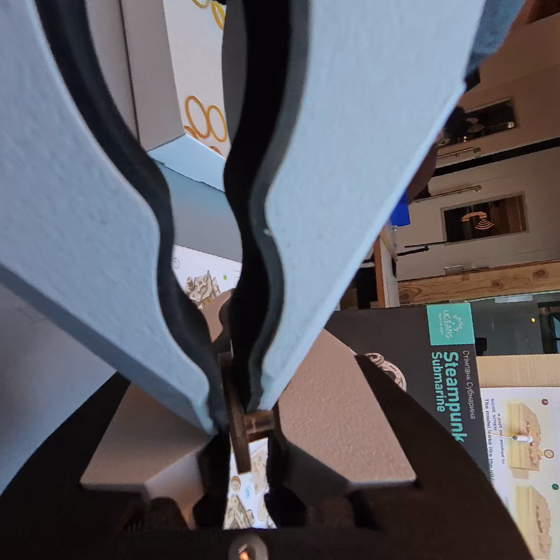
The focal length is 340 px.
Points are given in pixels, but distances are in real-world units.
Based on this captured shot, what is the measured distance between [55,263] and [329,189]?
0.102ft

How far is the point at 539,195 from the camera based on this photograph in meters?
4.210

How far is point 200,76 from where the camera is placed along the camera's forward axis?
276 mm

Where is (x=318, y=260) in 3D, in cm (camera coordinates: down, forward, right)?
(-0.2, 4.5, 0.5)

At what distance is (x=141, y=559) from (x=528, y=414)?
0.451 m

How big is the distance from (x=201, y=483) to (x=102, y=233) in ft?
0.189

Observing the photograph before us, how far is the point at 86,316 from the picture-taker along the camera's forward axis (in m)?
0.037

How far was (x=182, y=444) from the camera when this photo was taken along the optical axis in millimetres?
65

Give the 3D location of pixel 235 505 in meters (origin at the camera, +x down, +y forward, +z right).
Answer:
(0.162, 0.219, -0.032)

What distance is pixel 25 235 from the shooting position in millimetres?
32

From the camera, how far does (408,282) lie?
267.1 cm

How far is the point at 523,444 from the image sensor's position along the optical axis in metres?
0.366

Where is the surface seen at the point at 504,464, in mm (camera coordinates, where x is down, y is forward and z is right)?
(201, 360, 240)

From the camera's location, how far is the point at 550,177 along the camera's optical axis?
4.201 metres

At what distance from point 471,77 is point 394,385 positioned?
2.64 inches

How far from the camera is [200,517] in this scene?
167mm
